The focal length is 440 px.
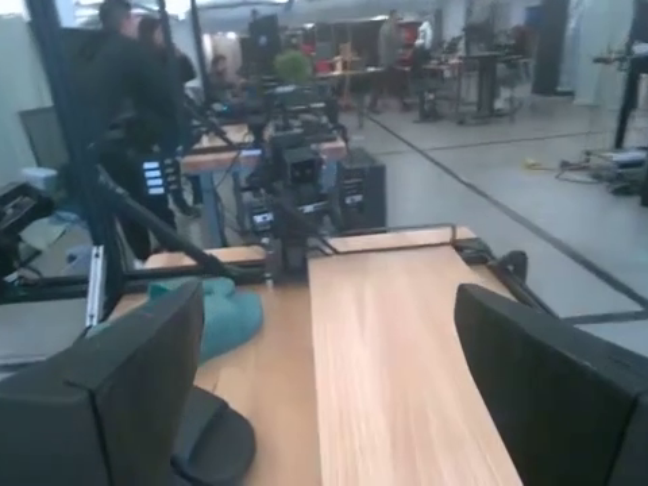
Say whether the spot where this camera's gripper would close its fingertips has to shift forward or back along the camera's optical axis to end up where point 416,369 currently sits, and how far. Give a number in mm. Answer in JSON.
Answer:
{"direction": "forward", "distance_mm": 272}

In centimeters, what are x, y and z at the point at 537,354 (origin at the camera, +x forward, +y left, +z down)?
(7.9, -3.7, 1.9)

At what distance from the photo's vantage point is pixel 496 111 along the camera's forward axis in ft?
15.362

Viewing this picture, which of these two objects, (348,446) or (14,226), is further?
(14,226)

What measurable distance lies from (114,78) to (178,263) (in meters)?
1.517

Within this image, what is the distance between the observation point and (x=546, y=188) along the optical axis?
3.606 metres

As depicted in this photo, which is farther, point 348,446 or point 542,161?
point 542,161

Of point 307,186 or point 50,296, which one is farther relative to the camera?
point 50,296

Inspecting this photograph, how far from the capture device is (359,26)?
14.098ft

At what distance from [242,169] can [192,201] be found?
0.320m

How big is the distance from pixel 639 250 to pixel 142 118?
2.783 m

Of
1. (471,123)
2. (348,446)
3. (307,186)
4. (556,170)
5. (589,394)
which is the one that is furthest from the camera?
(471,123)

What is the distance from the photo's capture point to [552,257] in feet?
8.403

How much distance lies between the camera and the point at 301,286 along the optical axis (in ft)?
2.785

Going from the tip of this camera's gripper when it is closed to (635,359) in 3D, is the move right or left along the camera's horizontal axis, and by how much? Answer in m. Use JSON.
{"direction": "right", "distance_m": 0.048}

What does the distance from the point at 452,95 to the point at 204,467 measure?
186.70 inches

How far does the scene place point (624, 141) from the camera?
12.039ft

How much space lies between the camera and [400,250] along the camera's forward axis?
0.617 metres

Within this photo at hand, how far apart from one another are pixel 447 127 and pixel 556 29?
1300 mm

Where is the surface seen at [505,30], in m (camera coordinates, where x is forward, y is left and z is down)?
(4.422, -1.776, -2.094)

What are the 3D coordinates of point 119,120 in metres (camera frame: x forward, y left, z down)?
(1.950, 0.956, -0.571)

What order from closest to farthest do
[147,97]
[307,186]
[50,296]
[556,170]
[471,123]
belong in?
1. [307,186]
2. [50,296]
3. [147,97]
4. [556,170]
5. [471,123]

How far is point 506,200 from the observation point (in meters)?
3.419

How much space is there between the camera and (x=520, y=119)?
4685 mm

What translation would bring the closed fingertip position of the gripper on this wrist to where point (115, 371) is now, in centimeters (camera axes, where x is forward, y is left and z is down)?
(-4.4, 3.4, 0.2)

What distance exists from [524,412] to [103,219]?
840 millimetres

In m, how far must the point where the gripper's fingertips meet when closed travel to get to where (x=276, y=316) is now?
0.662
